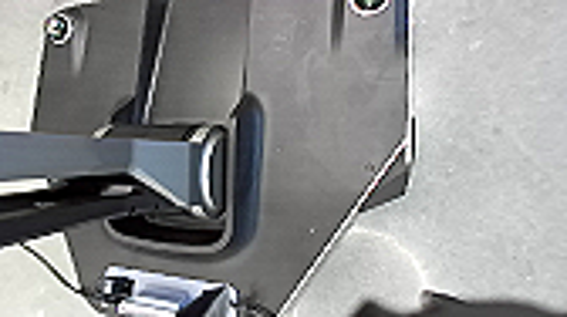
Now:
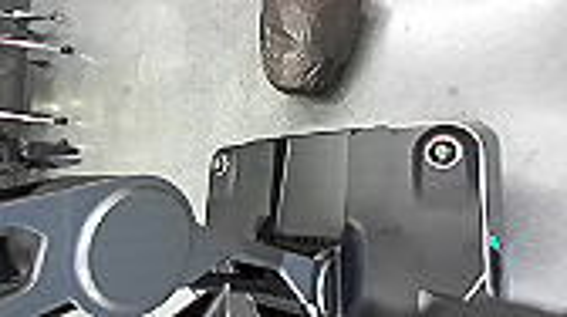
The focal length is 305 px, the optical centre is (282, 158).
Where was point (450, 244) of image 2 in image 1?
[370, 107]
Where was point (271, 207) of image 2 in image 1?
[139, 85]
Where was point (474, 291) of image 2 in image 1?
[393, 159]
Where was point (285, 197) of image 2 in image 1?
[160, 75]
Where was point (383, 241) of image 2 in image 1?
[290, 111]
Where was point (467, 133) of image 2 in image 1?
out of view
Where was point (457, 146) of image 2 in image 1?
out of view
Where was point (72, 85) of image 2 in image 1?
out of view
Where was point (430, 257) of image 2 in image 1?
[346, 126]
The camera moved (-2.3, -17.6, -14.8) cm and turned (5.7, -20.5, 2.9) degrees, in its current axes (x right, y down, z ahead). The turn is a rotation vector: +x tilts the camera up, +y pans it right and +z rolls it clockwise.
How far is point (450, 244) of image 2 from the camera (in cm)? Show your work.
Same point in image 1: (370, 107)
Lens distortion: small
Without the rotation = (370, 107) rotated by (-5.7, 20.5, -2.9) degrees = (503, 123)
Parallax in y = 123 − 244 = -121 px
Pixels from centre = 123 − 158 = -35 px
Depth = (focal length × move down − pixels from centre × move ahead) / parallax = (305 × (-17.6) − (-35) × (-14.8)) / (-121) = (-5368 − 518) / (-121) = -5886 / (-121) = 48.6 cm
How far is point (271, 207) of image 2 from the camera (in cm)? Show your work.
Same point in image 1: (139, 85)
Lens distortion: small
Without the rotation = (139, 85) rotated by (-5.7, 20.5, -2.9) degrees = (256, 126)
Parallax in y = 126 − 207 = -81 px
Pixels from centre = 126 − 158 = -32 px
Depth = (focal length × move down − pixels from centre × move ahead) / parallax = (305 × (-17.6) − (-32) × (-14.8)) / (-81) = (-5368 − 473.6) / (-81) = -5841.6 / (-81) = 72.1 cm
